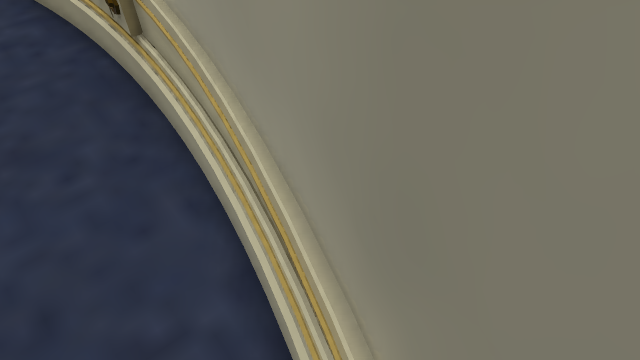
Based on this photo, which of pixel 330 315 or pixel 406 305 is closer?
pixel 406 305

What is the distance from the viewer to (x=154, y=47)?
2.108 feet

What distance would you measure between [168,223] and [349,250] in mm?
400

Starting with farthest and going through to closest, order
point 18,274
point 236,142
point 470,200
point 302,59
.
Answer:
point 18,274, point 236,142, point 302,59, point 470,200

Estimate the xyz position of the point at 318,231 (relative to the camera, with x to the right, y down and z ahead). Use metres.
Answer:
(-0.001, 0.029, 0.257)

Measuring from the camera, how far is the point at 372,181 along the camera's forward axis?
155mm

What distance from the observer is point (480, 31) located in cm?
8.1

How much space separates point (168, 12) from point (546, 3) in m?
0.473

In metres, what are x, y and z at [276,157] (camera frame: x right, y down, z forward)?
(-0.029, -0.015, 0.306)

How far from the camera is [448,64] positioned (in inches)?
3.67

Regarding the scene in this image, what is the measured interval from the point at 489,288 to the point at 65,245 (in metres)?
0.551

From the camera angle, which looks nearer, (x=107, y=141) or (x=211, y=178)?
(x=211, y=178)

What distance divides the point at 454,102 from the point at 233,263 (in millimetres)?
451

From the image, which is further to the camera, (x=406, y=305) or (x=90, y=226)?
(x=90, y=226)

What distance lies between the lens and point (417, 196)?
4.89 inches

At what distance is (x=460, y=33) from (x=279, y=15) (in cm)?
13.3

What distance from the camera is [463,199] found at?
0.334 feet

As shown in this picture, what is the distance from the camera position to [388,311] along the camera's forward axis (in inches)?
6.96

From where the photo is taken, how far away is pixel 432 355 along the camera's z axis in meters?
0.145

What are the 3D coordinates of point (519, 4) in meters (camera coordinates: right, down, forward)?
(0.031, -0.027, 0.071)

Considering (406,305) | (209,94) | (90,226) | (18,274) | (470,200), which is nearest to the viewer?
(470,200)

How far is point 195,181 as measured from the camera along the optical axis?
603mm

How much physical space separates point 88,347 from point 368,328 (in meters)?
0.357
